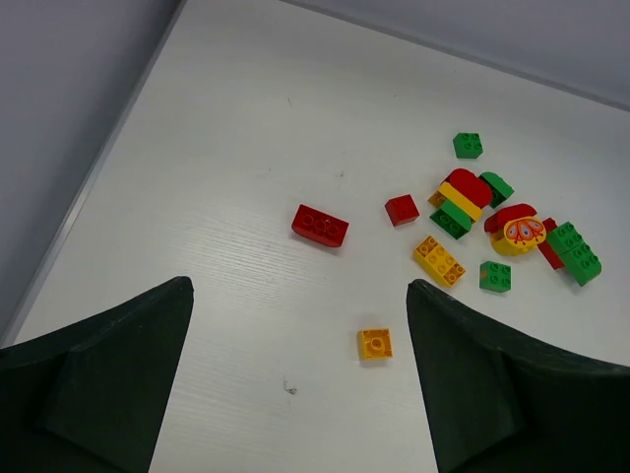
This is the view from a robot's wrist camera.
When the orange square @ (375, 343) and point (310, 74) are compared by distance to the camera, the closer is the orange square @ (375, 343).
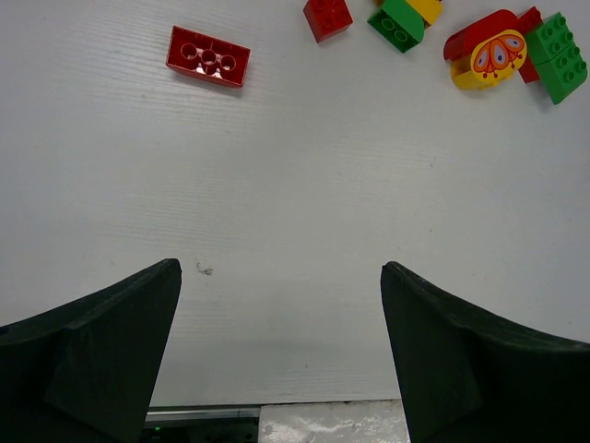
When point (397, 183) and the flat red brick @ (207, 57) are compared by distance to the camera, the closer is the flat red brick @ (207, 57).
